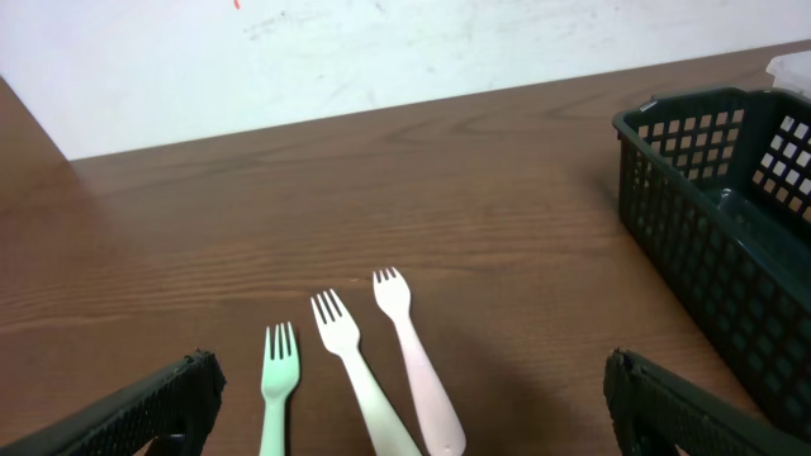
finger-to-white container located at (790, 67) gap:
426 mm
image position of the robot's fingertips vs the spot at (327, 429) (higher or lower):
higher
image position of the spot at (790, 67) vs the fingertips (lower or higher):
higher
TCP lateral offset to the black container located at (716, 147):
right: 244 mm
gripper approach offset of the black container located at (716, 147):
249 mm
